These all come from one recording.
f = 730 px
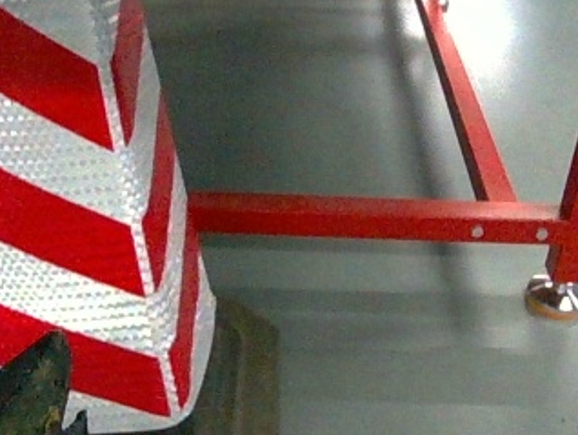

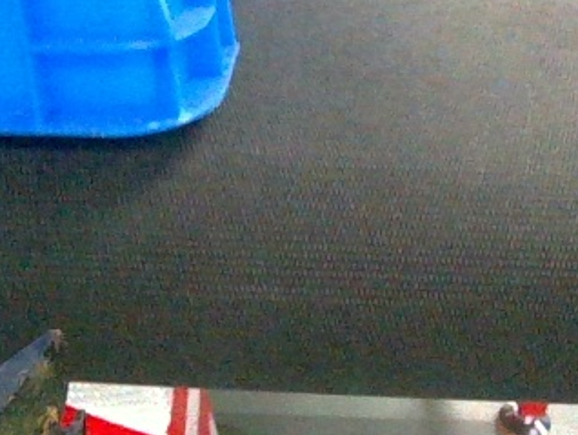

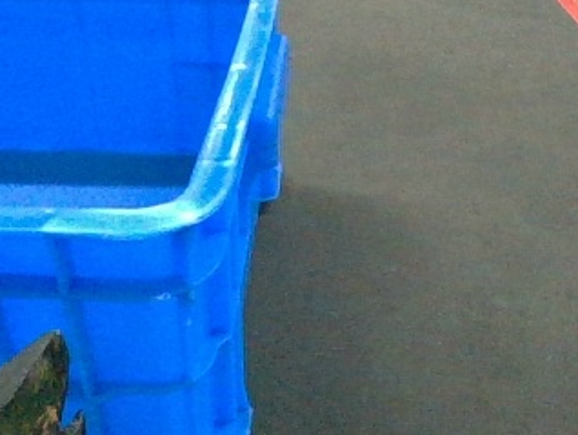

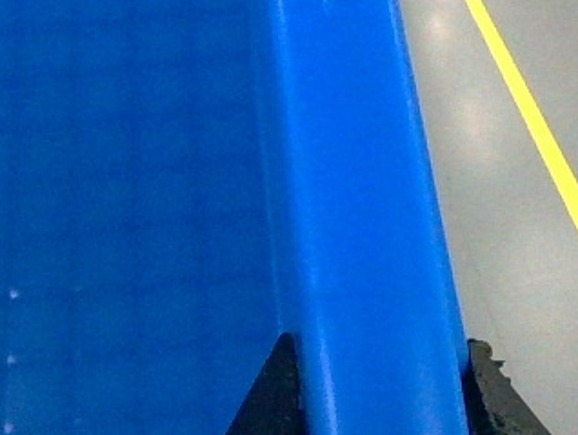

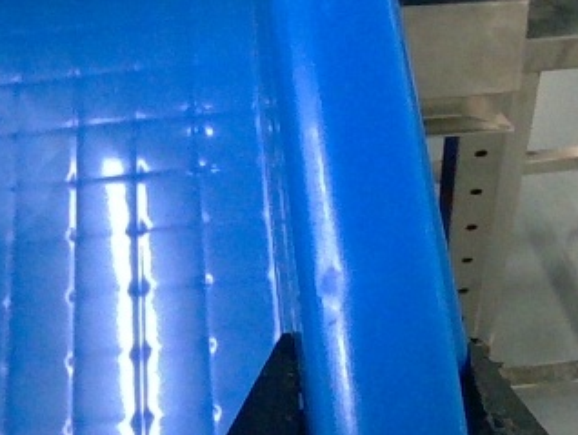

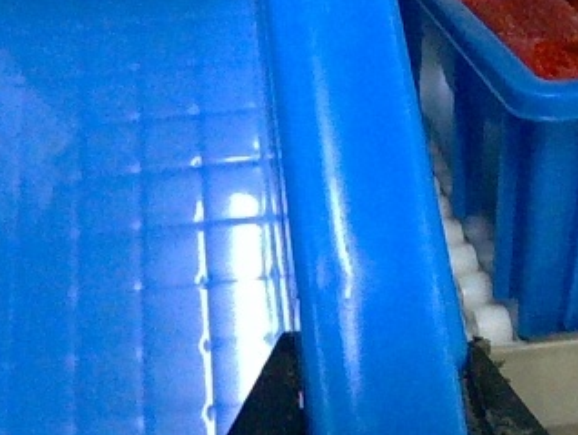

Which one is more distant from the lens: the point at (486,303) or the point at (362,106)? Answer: The point at (486,303)
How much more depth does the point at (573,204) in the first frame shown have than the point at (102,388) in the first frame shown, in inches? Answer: About 6.4 in
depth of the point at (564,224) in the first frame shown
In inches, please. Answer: About 33.1 in
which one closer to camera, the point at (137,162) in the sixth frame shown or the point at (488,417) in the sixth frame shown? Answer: The point at (488,417) in the sixth frame shown
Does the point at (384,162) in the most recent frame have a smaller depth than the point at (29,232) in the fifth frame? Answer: Yep
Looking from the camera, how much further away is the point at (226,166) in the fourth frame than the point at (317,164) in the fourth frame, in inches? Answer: About 6.6 in
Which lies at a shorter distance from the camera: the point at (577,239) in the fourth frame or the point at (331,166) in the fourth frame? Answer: The point at (331,166) in the fourth frame
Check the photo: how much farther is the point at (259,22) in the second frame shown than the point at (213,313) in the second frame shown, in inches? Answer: About 5.2 in
